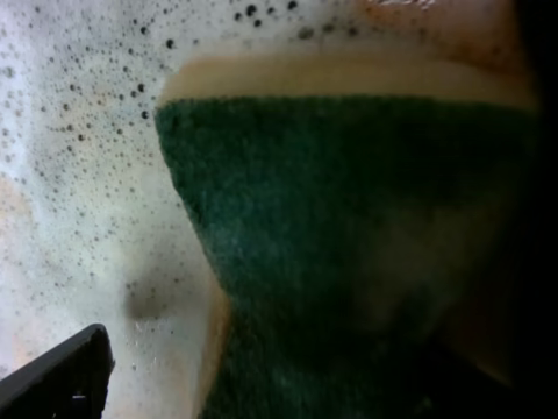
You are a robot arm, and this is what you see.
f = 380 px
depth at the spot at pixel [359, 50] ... 7.0 centimeters
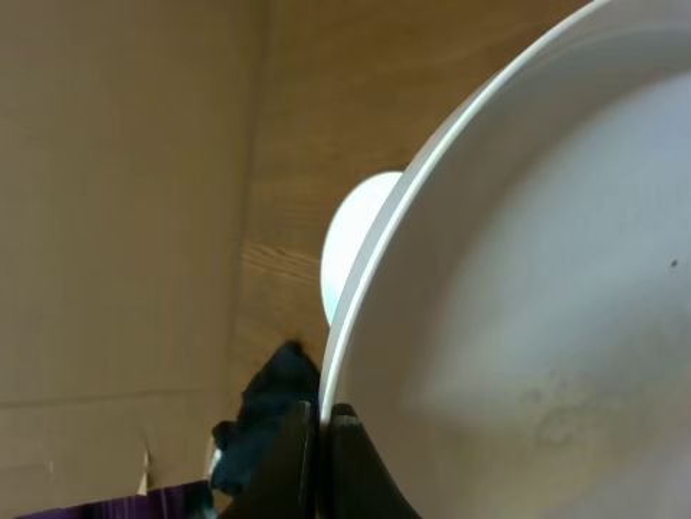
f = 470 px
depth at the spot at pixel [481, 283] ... 13.2 centimeters
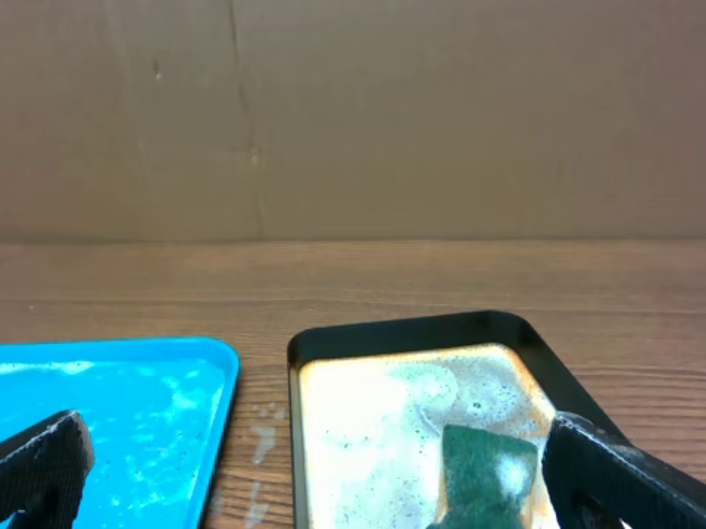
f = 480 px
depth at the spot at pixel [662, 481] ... 6.8 centimeters
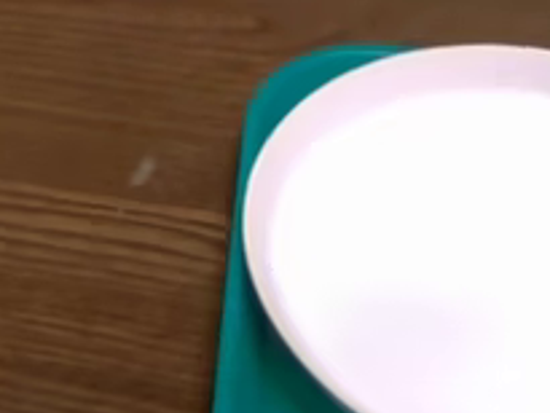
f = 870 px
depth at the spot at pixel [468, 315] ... 26.5 centimeters
